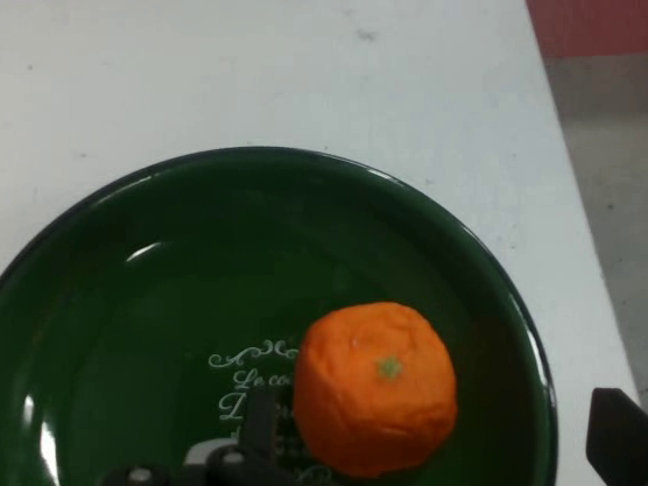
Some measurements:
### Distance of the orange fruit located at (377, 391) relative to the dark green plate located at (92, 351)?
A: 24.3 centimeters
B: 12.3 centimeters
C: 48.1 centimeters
B

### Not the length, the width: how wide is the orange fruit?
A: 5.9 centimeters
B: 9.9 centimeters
A

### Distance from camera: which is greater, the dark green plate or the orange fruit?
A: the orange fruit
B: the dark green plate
B

